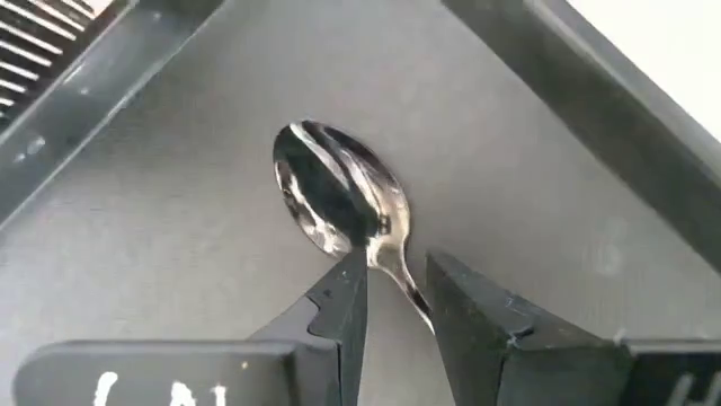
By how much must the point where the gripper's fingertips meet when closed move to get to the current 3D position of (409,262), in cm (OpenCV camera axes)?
(0.8, 0.3, 3.8)

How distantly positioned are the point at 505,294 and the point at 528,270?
0.074 m

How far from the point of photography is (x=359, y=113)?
0.152 meters

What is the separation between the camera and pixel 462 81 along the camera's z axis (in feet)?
0.476

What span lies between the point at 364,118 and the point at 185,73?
0.087m

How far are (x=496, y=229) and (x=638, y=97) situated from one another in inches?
2.64

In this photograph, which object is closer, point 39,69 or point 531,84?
point 531,84

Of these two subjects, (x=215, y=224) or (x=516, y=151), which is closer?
(x=516, y=151)

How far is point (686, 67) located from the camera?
0.433ft

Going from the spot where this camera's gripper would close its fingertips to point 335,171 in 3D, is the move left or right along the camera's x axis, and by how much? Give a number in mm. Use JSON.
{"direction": "left", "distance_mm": 21}

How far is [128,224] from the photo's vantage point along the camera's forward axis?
169 mm

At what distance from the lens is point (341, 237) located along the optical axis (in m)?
0.148

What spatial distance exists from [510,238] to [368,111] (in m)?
0.076

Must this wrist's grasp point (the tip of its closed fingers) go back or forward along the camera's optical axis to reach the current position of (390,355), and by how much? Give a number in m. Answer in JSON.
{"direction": "forward", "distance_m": 0.037}

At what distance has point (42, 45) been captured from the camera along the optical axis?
161 millimetres

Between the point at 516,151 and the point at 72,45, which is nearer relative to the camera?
the point at 516,151

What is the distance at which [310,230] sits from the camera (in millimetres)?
151

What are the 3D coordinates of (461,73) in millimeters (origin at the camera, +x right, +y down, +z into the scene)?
(39, -53, 145)

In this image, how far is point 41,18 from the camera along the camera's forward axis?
6.21 inches

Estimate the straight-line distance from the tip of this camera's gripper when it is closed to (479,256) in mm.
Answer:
48

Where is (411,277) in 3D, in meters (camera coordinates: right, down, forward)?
(0.019, 0.029, 0.147)

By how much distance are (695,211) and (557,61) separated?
7.2 centimetres

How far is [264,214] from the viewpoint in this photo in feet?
0.516

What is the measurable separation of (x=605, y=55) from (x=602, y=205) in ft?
0.179

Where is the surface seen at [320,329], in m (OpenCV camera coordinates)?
(-0.007, 0.021, 0.061)
